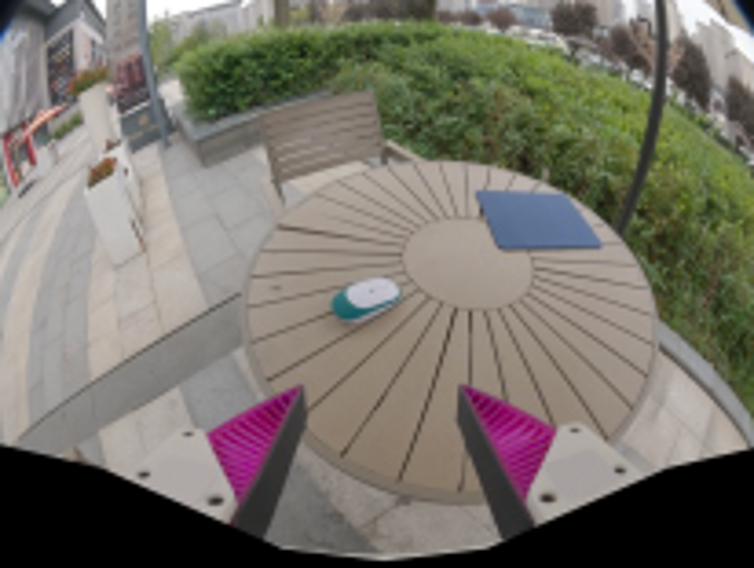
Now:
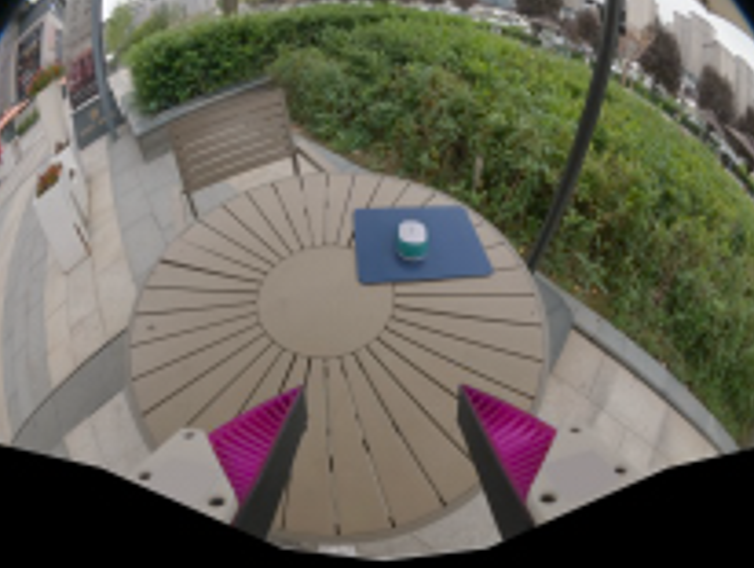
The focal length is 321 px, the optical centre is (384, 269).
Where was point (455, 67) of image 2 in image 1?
[515, 83]
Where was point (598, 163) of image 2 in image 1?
[653, 171]
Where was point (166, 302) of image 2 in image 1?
[293, 263]
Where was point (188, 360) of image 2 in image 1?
[331, 317]
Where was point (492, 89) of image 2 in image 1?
[551, 104]
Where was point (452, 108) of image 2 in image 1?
[517, 121]
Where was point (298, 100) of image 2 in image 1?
hidden
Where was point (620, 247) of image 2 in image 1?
[672, 253]
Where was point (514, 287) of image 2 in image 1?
[622, 258]
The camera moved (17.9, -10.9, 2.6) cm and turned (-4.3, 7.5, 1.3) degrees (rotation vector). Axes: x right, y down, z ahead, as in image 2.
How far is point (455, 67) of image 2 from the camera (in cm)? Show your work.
Match in image 1: (515, 83)
Lens distortion: too large to triangulate
Depth ~ 192.0 cm
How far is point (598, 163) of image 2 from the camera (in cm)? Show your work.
Match in image 1: (653, 171)
Lens distortion: too large to triangulate
Depth ~ 124.2 cm
